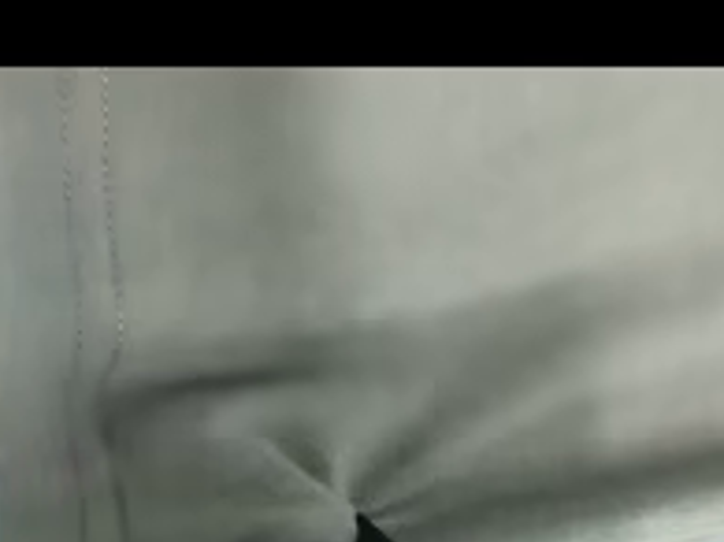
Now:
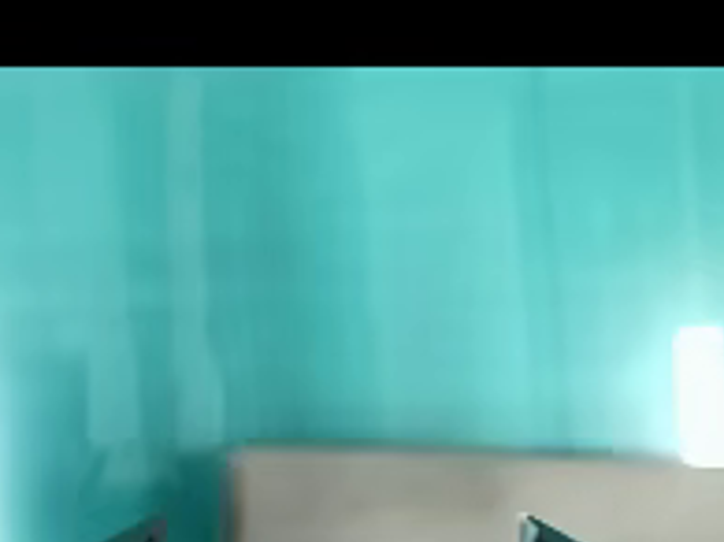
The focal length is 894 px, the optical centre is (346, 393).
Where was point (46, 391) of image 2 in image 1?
out of view
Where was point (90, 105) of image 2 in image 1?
out of view
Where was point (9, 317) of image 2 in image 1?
out of view
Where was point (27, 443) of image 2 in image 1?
out of view
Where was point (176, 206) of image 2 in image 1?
out of view
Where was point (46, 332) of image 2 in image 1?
out of view
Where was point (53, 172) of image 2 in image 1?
out of view
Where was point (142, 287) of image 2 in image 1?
out of view
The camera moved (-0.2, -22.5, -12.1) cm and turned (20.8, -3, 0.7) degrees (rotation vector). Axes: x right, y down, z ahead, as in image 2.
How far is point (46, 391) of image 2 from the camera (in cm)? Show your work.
Same point in image 1: out of view, so can't triangulate
Depth ≈ 25.8 cm
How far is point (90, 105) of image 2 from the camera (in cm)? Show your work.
Same point in image 1: out of view, so can't triangulate
Depth ≈ 26.0 cm
